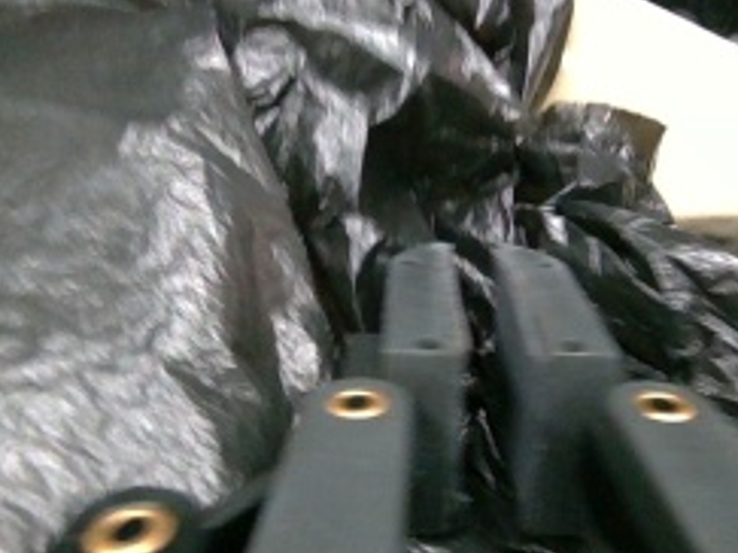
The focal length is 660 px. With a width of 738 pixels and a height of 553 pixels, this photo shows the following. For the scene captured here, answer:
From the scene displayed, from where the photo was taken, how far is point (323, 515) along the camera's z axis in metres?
0.053

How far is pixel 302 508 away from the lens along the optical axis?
0.054 meters

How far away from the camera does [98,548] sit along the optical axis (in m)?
0.054

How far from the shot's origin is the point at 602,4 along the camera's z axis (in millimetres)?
159

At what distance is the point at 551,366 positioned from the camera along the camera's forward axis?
0.070 metres

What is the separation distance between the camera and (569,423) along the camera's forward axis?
71 millimetres

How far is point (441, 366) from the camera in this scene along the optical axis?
7.3 centimetres

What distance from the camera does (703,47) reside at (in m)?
0.146
